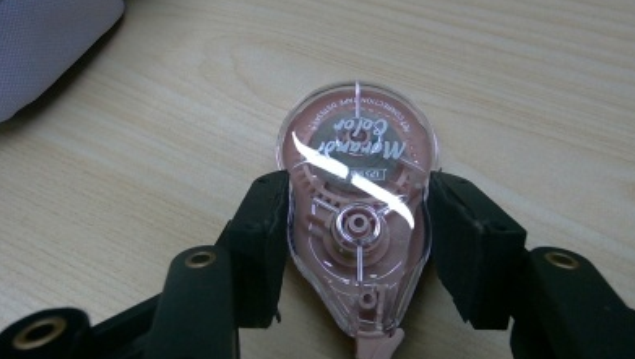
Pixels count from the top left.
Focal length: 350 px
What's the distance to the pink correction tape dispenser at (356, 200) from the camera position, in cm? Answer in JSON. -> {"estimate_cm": 9.0}
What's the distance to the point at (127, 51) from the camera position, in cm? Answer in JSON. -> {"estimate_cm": 15.8}
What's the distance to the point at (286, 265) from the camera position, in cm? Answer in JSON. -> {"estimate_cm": 9.3}
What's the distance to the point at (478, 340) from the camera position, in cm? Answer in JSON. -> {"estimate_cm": 10.0}
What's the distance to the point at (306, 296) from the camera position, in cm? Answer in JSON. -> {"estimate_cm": 10.2}
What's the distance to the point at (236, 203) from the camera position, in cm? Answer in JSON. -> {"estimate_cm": 12.3}
